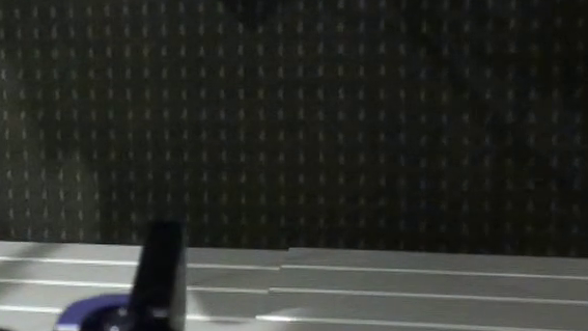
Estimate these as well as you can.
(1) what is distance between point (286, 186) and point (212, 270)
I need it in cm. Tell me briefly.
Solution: Approximately 26.6cm.
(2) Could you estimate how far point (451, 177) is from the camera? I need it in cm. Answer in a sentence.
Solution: It's roughly 95.8cm from the lens.
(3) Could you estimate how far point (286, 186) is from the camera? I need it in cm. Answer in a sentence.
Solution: Its depth is about 99.1cm.
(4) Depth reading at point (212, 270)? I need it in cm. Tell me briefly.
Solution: 74.7cm, roughly.
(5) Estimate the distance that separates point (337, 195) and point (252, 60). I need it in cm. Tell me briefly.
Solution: roughly 20.5cm
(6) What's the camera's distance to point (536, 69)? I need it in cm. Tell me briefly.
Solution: 92.4cm, roughly.
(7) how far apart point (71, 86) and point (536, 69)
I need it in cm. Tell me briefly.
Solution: Approximately 59.7cm.
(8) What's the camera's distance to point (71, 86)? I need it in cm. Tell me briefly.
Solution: 101.4cm, roughly.
